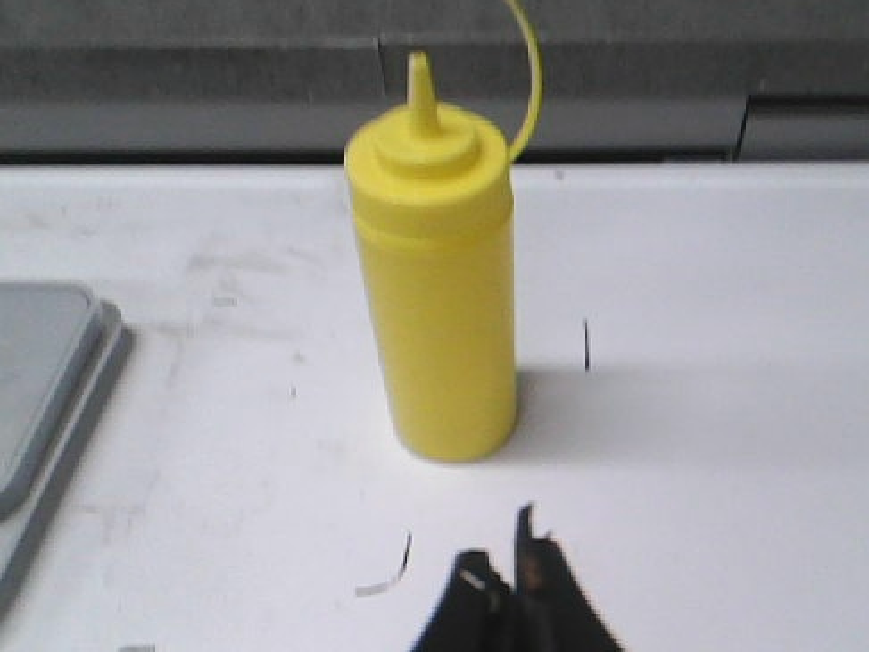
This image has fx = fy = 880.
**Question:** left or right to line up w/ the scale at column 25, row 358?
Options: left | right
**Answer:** left

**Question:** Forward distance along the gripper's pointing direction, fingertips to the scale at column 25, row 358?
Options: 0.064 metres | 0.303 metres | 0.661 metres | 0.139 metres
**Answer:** 0.303 metres

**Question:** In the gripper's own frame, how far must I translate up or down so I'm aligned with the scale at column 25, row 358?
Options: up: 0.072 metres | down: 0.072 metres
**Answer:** down: 0.072 metres

